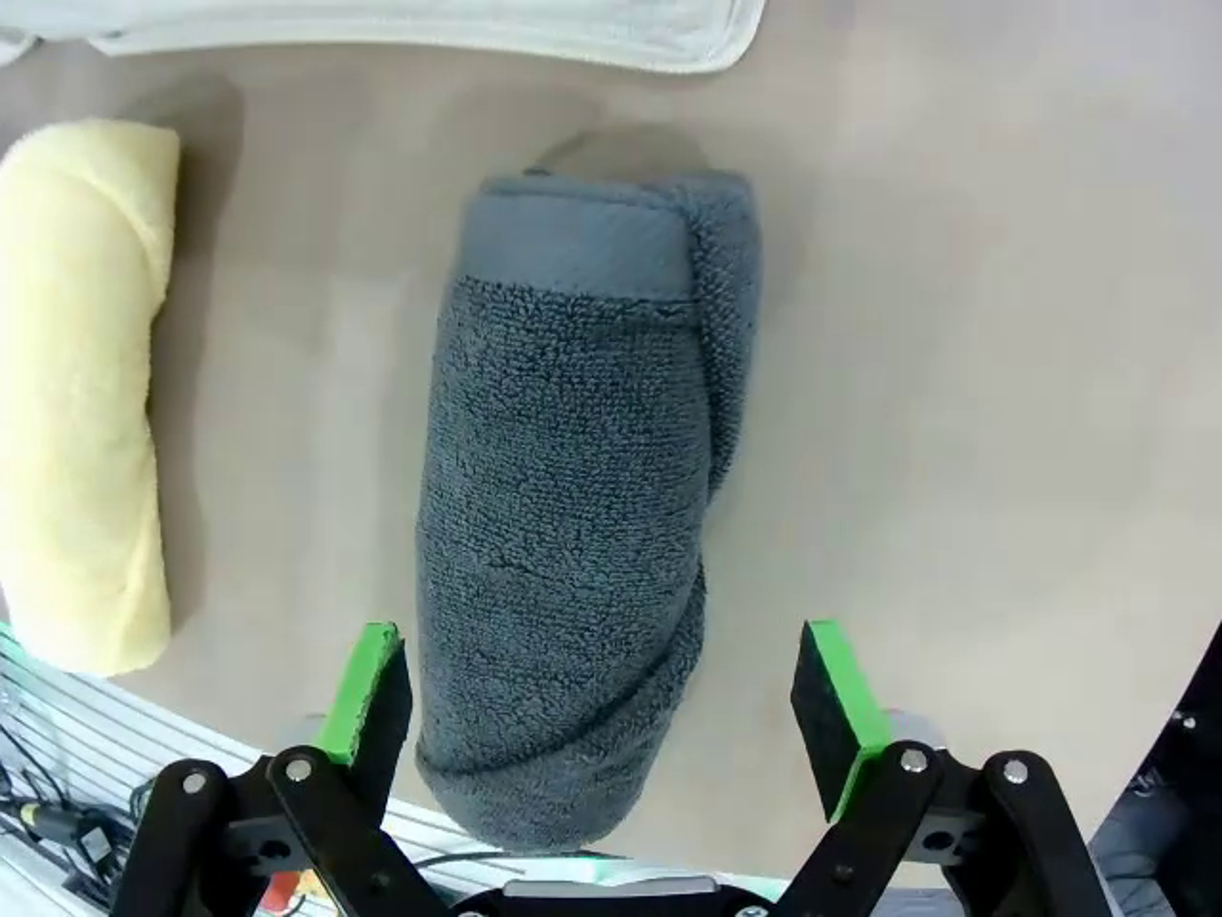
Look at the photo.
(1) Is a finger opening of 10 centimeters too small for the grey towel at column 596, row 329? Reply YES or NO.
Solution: NO
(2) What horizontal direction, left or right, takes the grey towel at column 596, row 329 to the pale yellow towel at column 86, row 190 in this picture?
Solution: left
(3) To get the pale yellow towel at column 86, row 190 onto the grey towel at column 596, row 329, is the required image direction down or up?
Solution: down
